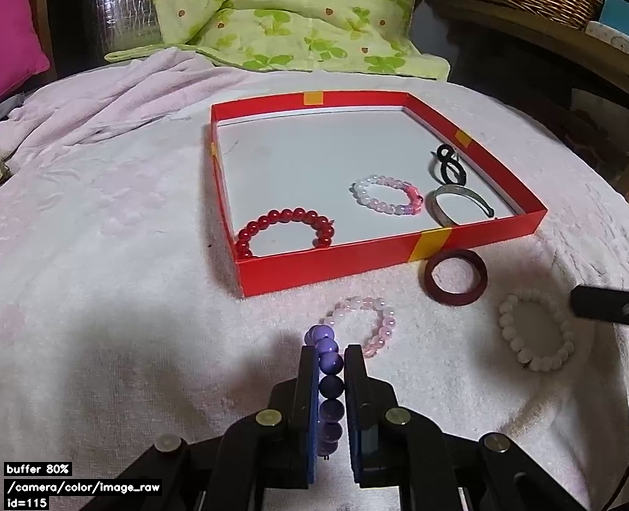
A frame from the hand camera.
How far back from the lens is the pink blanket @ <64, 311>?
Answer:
17.3 cm
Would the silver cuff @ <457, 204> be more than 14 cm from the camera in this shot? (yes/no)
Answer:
Yes
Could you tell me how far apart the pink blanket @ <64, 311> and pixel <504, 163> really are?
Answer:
48.5 cm
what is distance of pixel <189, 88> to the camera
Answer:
45.9 cm
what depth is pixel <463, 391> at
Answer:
15.3 cm
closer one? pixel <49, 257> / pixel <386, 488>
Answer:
Pixel <386, 488>
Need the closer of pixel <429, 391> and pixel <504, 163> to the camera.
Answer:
Pixel <429, 391>
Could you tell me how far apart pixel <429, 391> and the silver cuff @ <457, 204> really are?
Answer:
17.4 cm
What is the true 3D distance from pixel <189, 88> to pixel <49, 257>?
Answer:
37.5 cm
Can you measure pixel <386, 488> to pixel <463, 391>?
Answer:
6.8 cm
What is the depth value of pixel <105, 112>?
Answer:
39.6 cm
